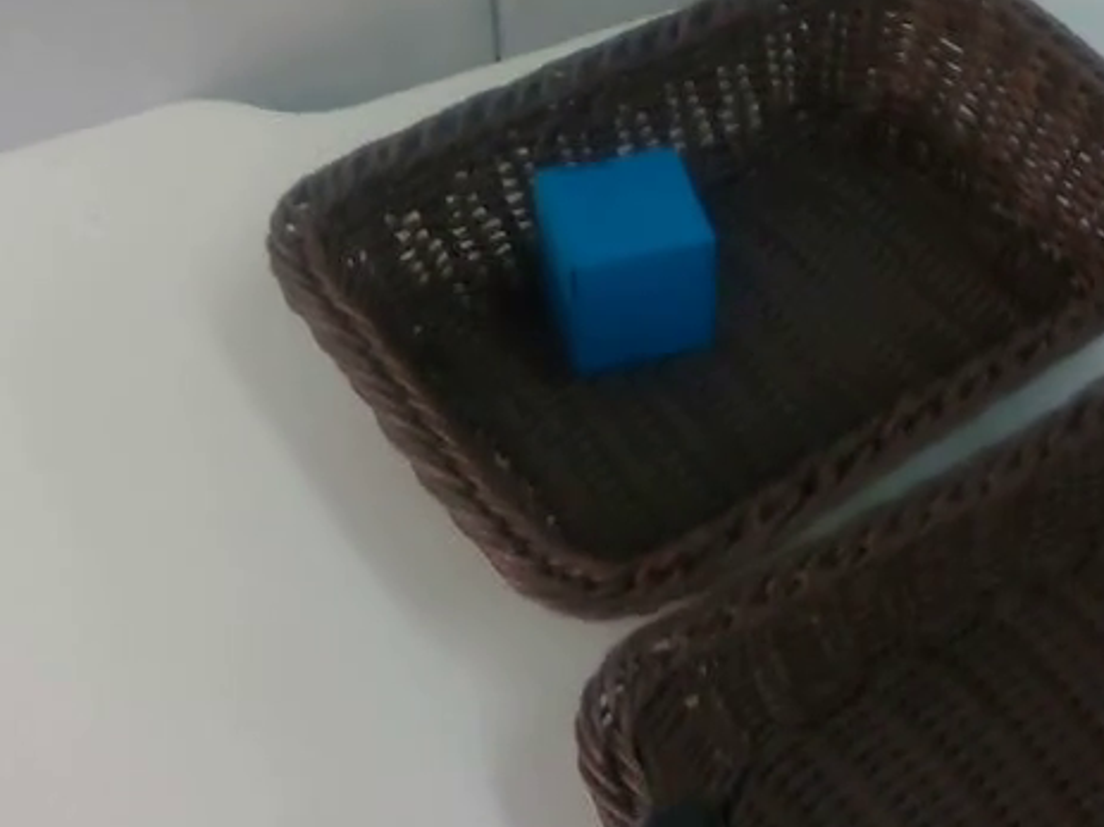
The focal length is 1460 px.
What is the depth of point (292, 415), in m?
0.51
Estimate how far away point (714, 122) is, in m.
0.55
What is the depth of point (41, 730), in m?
0.44
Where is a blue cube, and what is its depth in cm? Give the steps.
Location: (628, 239)
Edge pixels: (613, 160), (646, 357)
Size in the image = √((646 - 613)² + (357 - 160)²) = 200 px
True size ≈ 6.7 cm
Distance = focal length · true size / size in the image = 1460 · 6.7 / 200 = 48.9 cm
